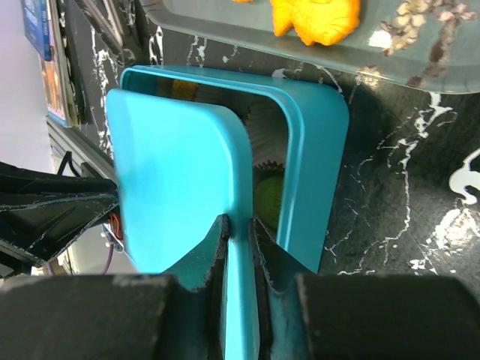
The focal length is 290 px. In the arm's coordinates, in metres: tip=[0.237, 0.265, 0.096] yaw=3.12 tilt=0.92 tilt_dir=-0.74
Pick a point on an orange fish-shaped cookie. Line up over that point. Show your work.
Orange fish-shaped cookie: at (324, 22)
Spot straight below the gripper: (239, 221)
Error right in the image ≈ 0.006 m
Error up in the image ≈ 0.098 m
Image right, in the arm's axes = (cos(yaw), sin(yaw)) = (cos(3.12), sin(3.12)) = (-1.000, 0.022)
Image up, in the arm's axes = (-sin(yaw), cos(yaw)) = (-0.022, -1.000)
Move = error right · image right + error up · image up = 0.006 · (-1.000, 0.022) + 0.098 · (-0.022, -1.000) = (-0.008, -0.098) m
New position = tip + move = (0.237, 0.265) + (-0.008, -0.098) = (0.229, 0.167) m
Distance to move = √((-0.008)² + (-0.098)²) = 0.098 m
Lined up before the move (within 0.02 m)? 0.098 ≥ 0.02, so no
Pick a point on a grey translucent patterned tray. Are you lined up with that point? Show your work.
Grey translucent patterned tray: at (412, 43)
Spot straight below the gripper: (239, 221)
Error right in the image ≈ 0.045 m
Error up in the image ≈ 0.086 m
Image right, in the arm's axes = (cos(yaw), sin(yaw)) = (cos(3.12), sin(3.12)) = (-1.000, 0.022)
Image up, in the arm's axes = (-sin(yaw), cos(yaw)) = (-0.022, -1.000)
Move = error right · image right + error up · image up = 0.045 · (-1.000, 0.022) + 0.086 · (-0.022, -1.000) = (-0.047, -0.085) m
New position = tip + move = (0.237, 0.265) + (-0.047, -0.085) = (0.190, 0.180) m
Distance to move = √((-0.047)² + (-0.085)²) = 0.097 m
Lined up (within 0.02 m)? 0.097 ≥ 0.02, so no
